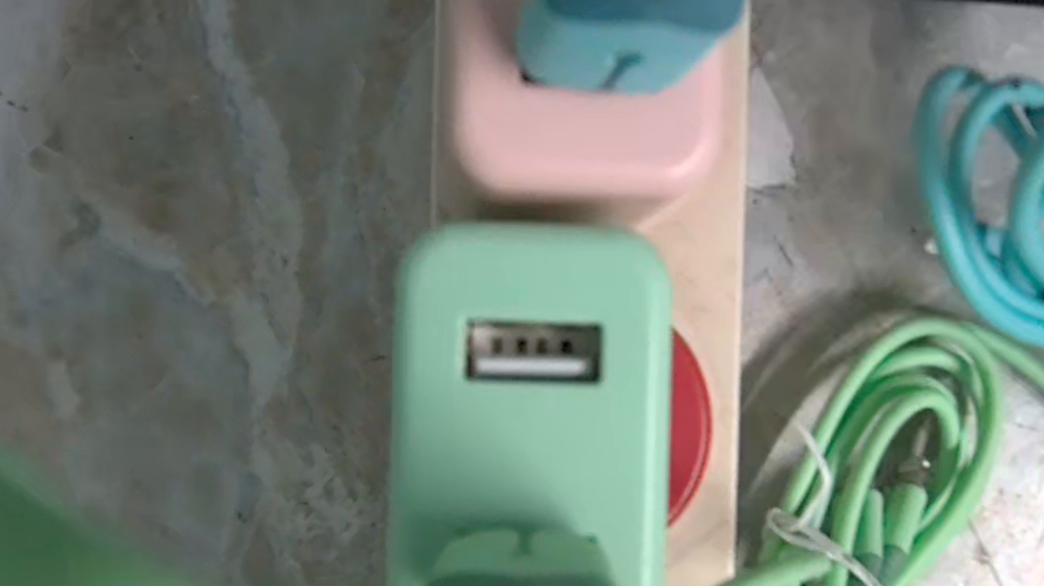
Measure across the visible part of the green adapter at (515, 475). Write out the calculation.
Actual size: about 2.7 cm
Edges: (391, 472), (666, 480)
Size in the image = sqrt((666 - 391)^2 + (480 - 472)^2) = 275 px
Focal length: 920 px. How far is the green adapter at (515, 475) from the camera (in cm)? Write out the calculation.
Depth = focal length * actual size / size in the image = 920 * 2.7 / 275 = 9.0 cm
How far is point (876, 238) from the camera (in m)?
0.18
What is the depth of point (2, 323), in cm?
17.8
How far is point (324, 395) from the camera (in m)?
0.18
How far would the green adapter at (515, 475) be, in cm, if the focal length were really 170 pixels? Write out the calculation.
Depth = focal length * actual size / size in the image = 170 * 2.7 / 275 = 1.7 cm
